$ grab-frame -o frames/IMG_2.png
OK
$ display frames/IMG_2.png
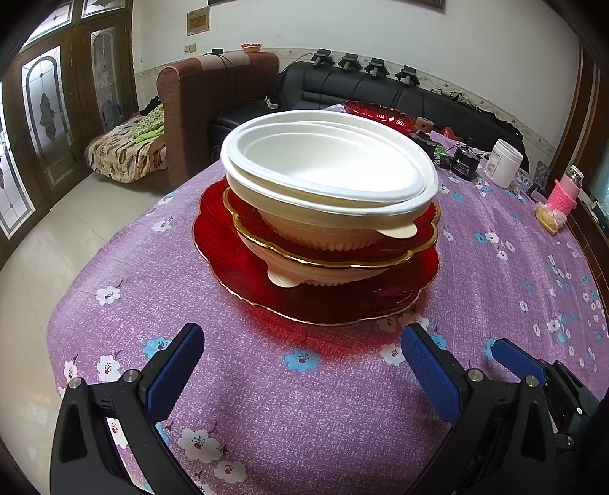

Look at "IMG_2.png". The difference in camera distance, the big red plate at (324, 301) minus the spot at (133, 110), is -182.2 cm.
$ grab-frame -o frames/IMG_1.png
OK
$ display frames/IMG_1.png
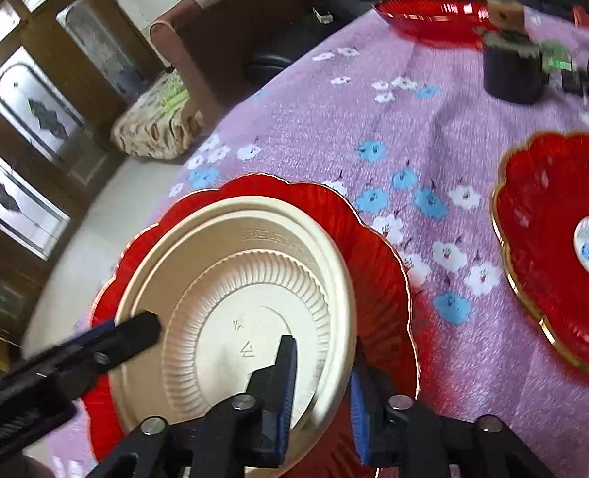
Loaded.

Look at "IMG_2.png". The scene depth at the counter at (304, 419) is 11.7 cm.
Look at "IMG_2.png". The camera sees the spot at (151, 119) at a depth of 142.7 cm.
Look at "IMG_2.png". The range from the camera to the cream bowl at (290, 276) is 13.5 cm.
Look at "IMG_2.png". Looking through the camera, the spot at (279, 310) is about 12.2 cm away.
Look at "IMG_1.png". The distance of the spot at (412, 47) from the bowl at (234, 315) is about 35.0 cm.
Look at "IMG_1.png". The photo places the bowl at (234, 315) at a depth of 16.2 cm.
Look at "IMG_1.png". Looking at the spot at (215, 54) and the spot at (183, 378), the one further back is the spot at (215, 54).
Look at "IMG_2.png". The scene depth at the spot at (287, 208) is 10.5 cm.
